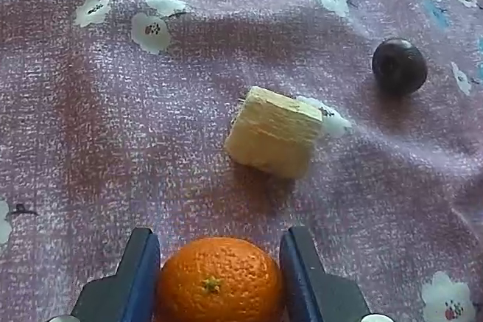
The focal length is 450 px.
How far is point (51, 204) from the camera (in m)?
0.149
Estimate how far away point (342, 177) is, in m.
0.173
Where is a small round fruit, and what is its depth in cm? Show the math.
Pixel: (399, 65)
Opposite edges: (389, 39), (409, 93)
Size in pixels = √((409 − 389)² + (93 − 39)²) = 58 px
Actual size ≈ 2.7 cm
Depth = focal length × actual size / size in pixels = 450 × 2.7 / 58 = 20.9 cm
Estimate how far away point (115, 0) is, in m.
0.195
